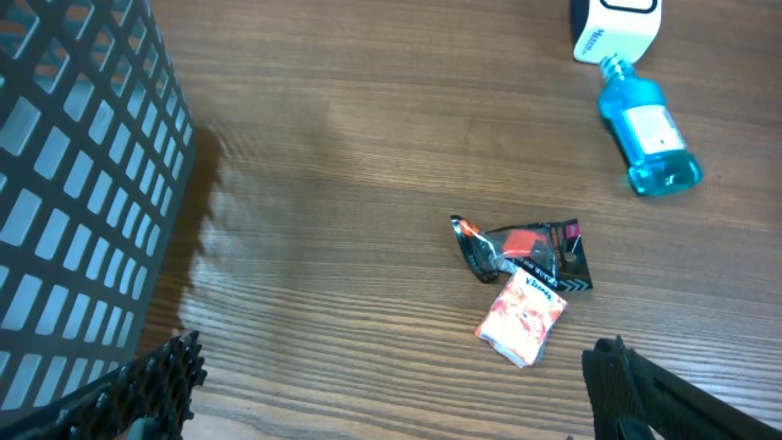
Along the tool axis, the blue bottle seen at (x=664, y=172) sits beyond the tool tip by 33.0 cm.
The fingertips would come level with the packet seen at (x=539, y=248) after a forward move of 26.2 cm.
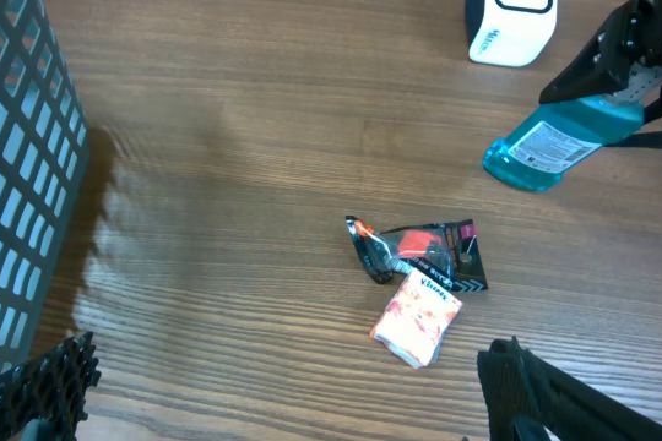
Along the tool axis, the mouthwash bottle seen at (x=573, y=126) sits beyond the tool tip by 27.5 cm.
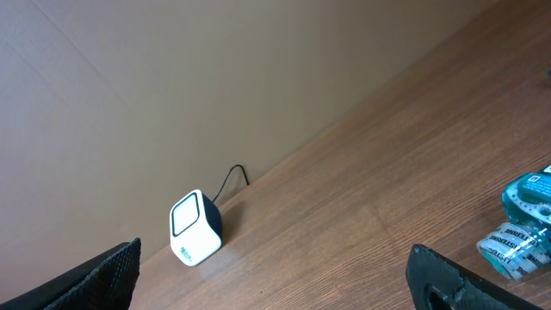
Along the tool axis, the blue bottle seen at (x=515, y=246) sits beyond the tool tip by 7.2 cm.
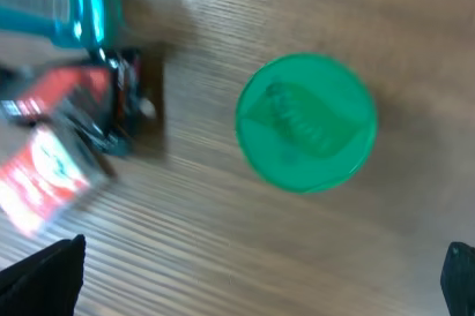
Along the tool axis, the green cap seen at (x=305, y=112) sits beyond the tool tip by 8.7 cm.
